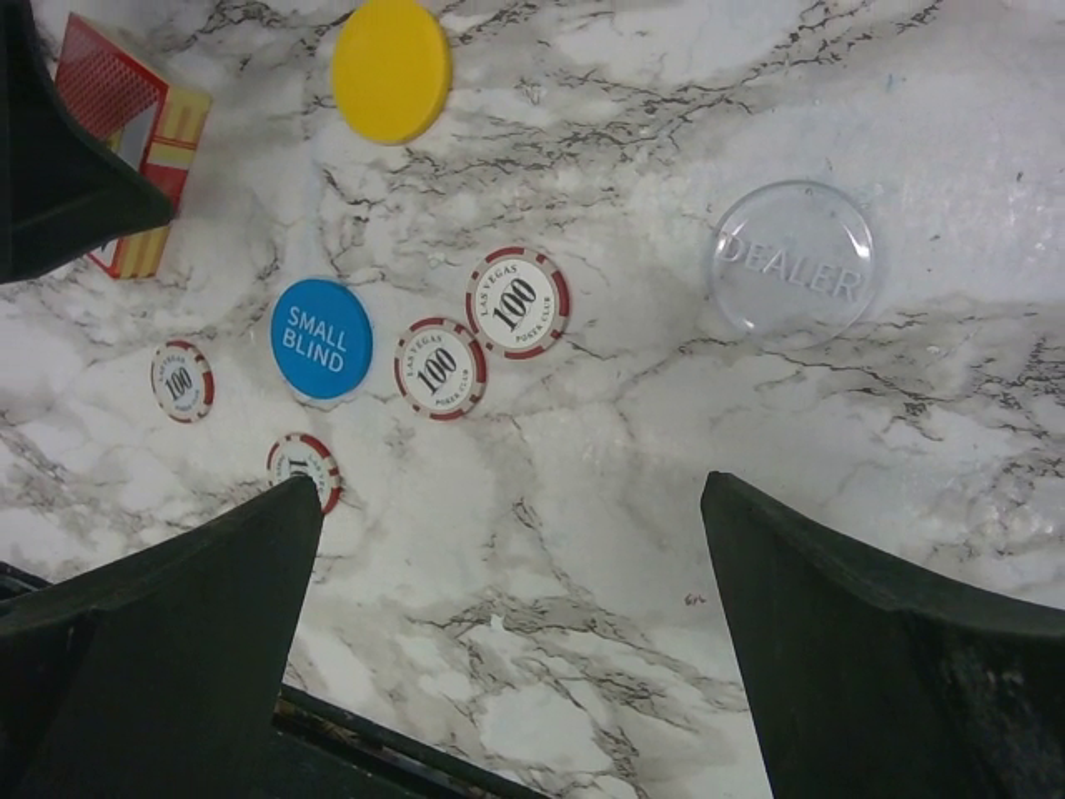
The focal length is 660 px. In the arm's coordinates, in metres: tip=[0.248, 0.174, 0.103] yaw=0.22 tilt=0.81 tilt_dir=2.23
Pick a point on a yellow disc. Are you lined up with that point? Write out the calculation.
Yellow disc: pixel (393, 57)
Where the gripper would land if lowered vertically: (625, 422)
Error right in the picture ≈ -0.086 m
Error up in the picture ≈ 0.132 m
Picture right, in the arm's axes = (cos(yaw), sin(yaw)) = (cos(0.22), sin(0.22)) = (0.976, 0.218)
Picture up, in the arm's axes = (-sin(yaw), cos(yaw)) = (-0.218, 0.976)
Move = error right · picture right + error up · picture up = -0.086 · (0.976, 0.218) + 0.132 · (-0.218, 0.976) = (-0.113, 0.110) m
New position = tip + move = (0.248, 0.174) + (-0.113, 0.110) = (0.135, 0.284) m
Length of the move = √((-0.113)² + 0.110²) = 0.158 m
Lined up (within 0.02 m)? 0.158 ≥ 0.02, so no
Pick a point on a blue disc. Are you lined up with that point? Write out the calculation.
Blue disc: pixel (320, 325)
Where the gripper would land if lowered vertically: (625, 422)
Error right in the picture ≈ -0.129 m
Error up in the picture ≈ 0.034 m
Picture right, in the arm's axes = (cos(yaw), sin(yaw)) = (cos(0.22), sin(0.22)) = (0.976, 0.218)
Picture up, in the arm's axes = (-sin(yaw), cos(yaw)) = (-0.218, 0.976)
Move = error right · picture right + error up · picture up = -0.129 · (0.976, 0.218) + 0.034 · (-0.218, 0.976) = (-0.133, 0.005) m
New position = tip + move = (0.248, 0.174) + (-0.133, 0.005) = (0.115, 0.179) m
Length of the move = √((-0.133)² + 0.005²) = 0.133 m
Lined up (within 0.02 m)? 0.133 ≥ 0.02, so no
